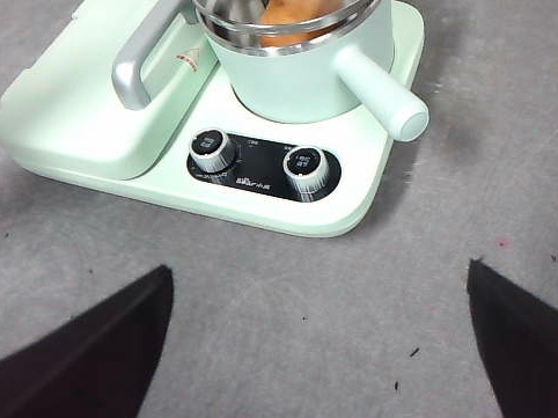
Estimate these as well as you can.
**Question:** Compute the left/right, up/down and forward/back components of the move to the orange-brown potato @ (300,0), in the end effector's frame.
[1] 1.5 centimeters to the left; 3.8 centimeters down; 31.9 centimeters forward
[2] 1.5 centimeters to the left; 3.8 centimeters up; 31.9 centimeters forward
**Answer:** 2

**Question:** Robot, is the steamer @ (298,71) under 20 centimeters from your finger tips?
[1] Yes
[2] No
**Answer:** 2

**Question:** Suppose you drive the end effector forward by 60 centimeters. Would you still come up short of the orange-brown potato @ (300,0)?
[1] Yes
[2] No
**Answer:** 2

